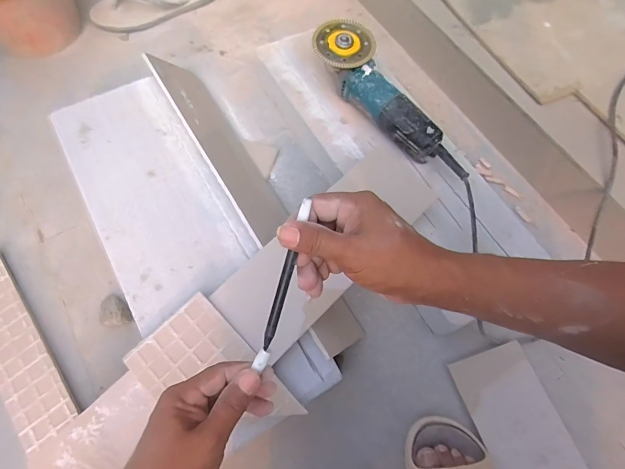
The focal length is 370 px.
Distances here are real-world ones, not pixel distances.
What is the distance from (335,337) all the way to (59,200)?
0.521 meters

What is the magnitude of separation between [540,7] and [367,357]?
2.324ft

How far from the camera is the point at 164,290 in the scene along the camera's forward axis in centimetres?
49.3

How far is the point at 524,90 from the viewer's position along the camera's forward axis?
62.0 cm

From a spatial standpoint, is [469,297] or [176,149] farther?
[176,149]

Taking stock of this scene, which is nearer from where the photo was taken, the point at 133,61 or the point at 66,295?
the point at 66,295

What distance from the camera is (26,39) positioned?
69.9cm

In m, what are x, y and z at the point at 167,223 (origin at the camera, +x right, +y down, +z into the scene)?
(-0.209, -0.016, 0.527)

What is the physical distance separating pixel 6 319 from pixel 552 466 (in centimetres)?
78.7

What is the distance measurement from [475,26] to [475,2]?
0.205ft

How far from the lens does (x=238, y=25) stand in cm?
80.7

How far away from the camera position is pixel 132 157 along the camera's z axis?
0.572 meters

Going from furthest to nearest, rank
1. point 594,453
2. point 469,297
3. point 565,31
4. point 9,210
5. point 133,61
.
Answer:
point 133,61
point 565,31
point 9,210
point 594,453
point 469,297

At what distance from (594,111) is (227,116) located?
0.644 m

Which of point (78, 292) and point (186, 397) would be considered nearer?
point (186, 397)

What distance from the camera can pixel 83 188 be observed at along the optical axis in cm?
54.9

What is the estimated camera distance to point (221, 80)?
72.5 cm

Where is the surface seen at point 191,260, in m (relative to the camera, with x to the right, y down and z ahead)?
(-0.170, 0.036, 0.511)

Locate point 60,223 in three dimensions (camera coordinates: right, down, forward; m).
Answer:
(-0.420, -0.019, 0.608)

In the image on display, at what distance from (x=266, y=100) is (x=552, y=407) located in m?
0.691

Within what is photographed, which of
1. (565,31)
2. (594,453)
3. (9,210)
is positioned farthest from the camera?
(565,31)

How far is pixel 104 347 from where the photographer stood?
0.536m

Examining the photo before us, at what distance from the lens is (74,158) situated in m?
0.568
